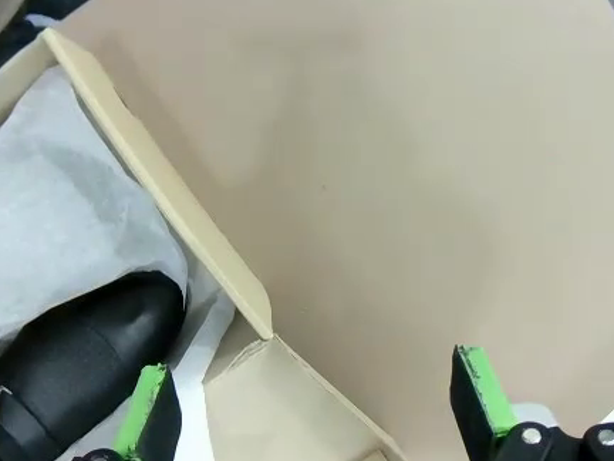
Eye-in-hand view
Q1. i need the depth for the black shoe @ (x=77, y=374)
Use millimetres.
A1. 297 mm

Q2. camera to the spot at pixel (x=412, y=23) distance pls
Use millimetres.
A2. 386 mm

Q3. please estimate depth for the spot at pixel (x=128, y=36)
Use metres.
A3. 0.360 m

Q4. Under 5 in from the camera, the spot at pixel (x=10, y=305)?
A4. No

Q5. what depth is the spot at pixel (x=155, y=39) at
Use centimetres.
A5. 36.3 cm

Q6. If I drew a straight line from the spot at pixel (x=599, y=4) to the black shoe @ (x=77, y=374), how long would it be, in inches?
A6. 21.0 in

